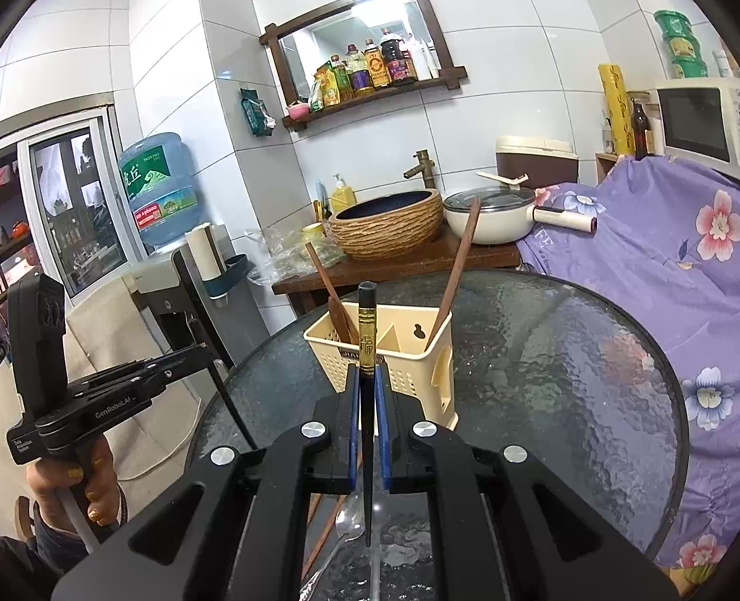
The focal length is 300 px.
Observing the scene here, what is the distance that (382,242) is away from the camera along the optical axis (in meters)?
0.845

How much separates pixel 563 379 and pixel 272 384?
47.3 centimetres

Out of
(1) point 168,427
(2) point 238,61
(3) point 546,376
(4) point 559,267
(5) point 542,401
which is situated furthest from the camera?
(1) point 168,427

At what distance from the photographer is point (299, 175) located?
3.955 ft

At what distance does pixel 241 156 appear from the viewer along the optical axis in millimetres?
856

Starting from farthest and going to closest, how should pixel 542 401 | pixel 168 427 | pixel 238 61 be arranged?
pixel 168 427
pixel 238 61
pixel 542 401

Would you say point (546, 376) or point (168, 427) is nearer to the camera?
point (546, 376)

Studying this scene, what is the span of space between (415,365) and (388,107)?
111.4 centimetres

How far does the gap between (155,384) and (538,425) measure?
1.240ft

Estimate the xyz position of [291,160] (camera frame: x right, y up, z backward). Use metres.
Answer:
(-0.338, 0.606, -1.145)

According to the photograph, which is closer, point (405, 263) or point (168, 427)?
point (405, 263)

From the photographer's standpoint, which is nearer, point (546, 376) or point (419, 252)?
point (546, 376)

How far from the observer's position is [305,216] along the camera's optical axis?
123.4 centimetres

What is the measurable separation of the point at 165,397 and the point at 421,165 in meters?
1.374

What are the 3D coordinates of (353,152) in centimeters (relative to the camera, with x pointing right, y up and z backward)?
(-6.7, 61.7, -112.3)

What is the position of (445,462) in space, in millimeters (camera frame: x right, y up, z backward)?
(19, -41, -64)

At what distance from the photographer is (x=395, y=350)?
32.5 cm

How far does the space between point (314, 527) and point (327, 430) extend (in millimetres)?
274

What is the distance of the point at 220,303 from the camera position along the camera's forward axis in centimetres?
89.6

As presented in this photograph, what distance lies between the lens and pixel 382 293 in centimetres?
71.2

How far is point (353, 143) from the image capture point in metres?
1.105

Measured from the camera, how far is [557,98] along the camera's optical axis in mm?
773

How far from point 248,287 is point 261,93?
2.678 feet
